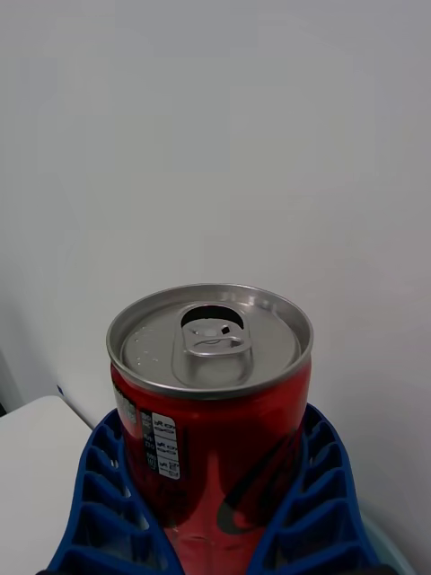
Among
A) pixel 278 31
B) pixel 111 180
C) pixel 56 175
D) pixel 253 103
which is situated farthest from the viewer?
pixel 56 175

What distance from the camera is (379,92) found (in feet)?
0.487

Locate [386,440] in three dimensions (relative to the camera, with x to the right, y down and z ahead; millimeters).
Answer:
(100, 86, 200)

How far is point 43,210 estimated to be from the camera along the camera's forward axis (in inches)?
19.11

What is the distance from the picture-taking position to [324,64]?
16.1 cm

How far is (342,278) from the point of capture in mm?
188

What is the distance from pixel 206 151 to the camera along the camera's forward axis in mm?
231

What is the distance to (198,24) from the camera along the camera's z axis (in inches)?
8.06

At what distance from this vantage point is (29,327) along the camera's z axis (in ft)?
2.561

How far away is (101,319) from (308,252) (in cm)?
32.8

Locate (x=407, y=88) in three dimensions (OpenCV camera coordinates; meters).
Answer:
(0.079, -0.082, 0.141)

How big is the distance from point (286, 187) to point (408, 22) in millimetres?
84

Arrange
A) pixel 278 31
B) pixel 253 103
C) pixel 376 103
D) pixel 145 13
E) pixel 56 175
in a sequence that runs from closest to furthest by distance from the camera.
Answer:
pixel 376 103 → pixel 278 31 → pixel 253 103 → pixel 145 13 → pixel 56 175

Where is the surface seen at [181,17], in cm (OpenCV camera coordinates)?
(-1.8, -16.6, 21.3)

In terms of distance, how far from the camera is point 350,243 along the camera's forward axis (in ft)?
0.586

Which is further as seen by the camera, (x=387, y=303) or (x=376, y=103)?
(x=387, y=303)

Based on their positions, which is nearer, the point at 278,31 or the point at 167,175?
the point at 278,31

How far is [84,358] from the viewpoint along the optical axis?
559mm

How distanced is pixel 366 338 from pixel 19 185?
538mm

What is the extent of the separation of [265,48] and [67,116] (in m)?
0.251

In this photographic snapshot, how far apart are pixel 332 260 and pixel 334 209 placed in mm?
27

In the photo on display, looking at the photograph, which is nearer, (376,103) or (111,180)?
(376,103)

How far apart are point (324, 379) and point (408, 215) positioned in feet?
0.364
